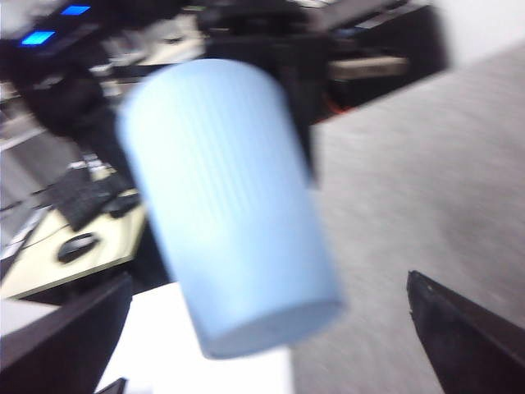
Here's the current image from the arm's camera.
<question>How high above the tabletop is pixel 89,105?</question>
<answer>It's 349 mm up.</answer>
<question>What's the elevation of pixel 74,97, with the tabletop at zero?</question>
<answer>Its height is 364 mm.</answer>
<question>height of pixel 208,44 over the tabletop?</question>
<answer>It's 389 mm up.</answer>
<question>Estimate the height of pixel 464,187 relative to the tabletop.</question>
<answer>It's 0 mm up.</answer>
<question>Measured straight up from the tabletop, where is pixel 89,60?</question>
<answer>Its height is 388 mm.</answer>
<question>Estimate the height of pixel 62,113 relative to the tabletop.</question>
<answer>It's 356 mm up.</answer>
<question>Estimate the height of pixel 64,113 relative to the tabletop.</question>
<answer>It's 355 mm up.</answer>
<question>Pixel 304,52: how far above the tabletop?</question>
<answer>It's 363 mm up.</answer>
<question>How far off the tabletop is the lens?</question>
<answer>The camera is at 428 mm.</answer>
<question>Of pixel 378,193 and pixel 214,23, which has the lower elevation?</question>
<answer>Pixel 378,193 is lower.</answer>
